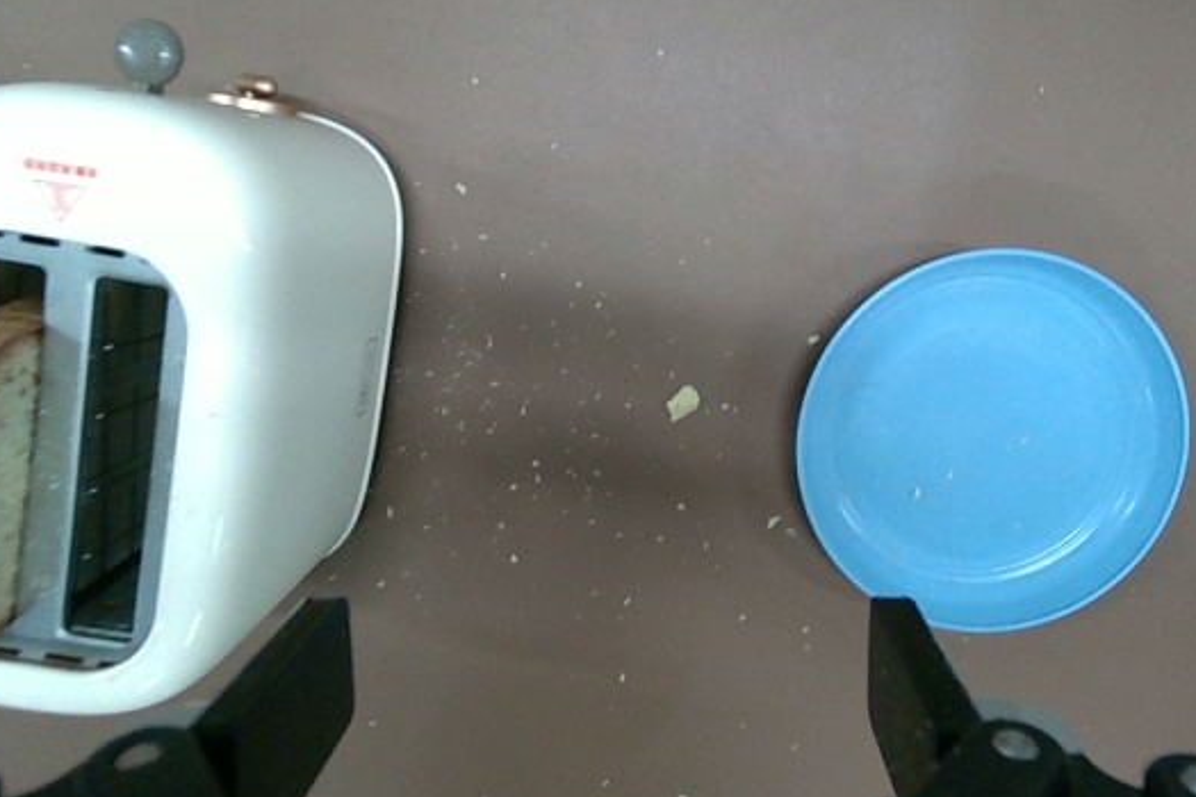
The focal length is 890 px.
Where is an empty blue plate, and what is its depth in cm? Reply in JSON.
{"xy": [994, 436], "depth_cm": 46.1}
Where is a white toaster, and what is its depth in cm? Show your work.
Position in the image: (228, 388)
Opposite edges: (168, 99), (168, 700)
Size in the image = 700 − 99 = 601 px
Physical size ≈ 21.1 cm
Depth = focal length × physical size / size in the image = 890 × 21.1 / 601 = 31.2 cm
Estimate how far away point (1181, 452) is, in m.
0.445
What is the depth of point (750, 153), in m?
0.450
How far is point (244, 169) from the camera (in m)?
0.299
